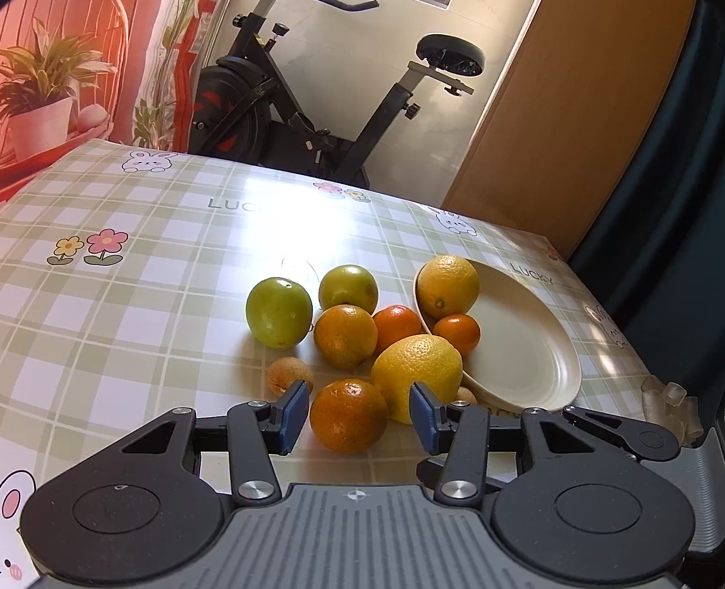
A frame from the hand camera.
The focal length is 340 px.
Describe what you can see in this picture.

Your black gripper is in front of a group of green, yellow and orange fruits on a table with a checked cloth, with a pale plate holding some of the fruit and an exercise bike in the background.

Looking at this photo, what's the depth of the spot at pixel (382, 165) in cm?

137.5

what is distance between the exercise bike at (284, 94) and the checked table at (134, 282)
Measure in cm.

96.4

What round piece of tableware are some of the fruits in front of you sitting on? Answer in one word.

Plate

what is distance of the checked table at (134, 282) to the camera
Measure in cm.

22.3

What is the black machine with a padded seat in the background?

An exercise bike

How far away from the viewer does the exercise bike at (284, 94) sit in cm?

95.0

